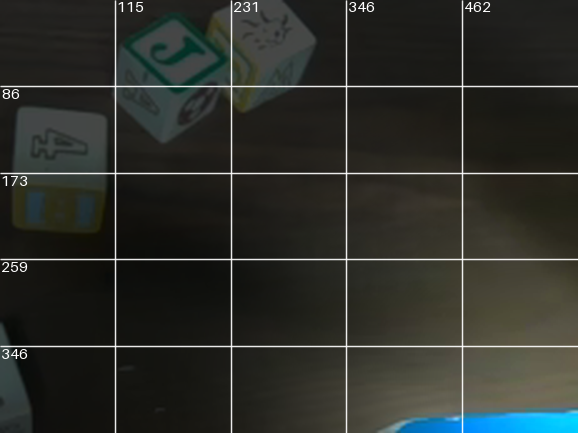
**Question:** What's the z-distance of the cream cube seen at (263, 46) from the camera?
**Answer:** 31.4 centimetres.

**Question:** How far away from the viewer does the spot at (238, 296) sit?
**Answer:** 29.2 centimetres.

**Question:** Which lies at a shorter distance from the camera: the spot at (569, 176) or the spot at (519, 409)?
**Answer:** The spot at (519, 409).

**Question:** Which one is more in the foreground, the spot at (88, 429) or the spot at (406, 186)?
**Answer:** The spot at (88, 429).

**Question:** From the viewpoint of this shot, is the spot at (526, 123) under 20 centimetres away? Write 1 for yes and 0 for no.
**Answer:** 0

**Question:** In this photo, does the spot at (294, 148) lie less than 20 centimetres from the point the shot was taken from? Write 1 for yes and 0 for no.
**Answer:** 0

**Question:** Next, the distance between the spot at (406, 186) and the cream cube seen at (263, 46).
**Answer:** 8.2 centimetres.

